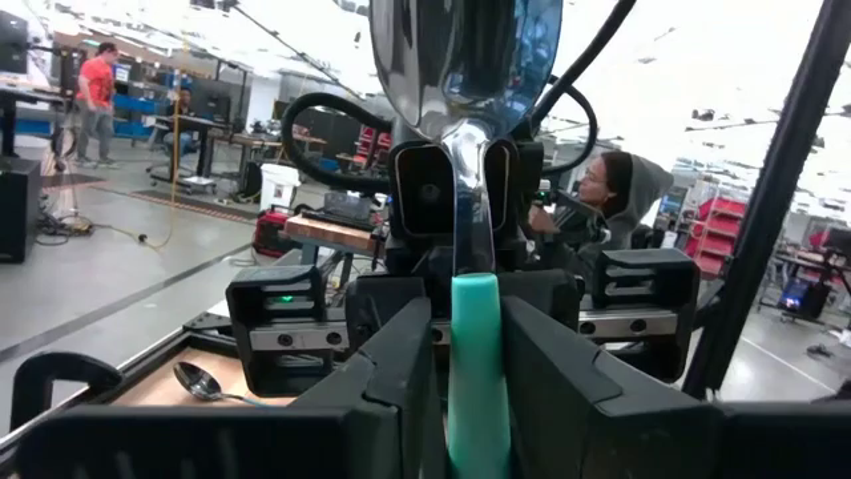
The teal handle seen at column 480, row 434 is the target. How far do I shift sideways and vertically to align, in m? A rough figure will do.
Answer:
0.00 meters right, 0.02 meters down
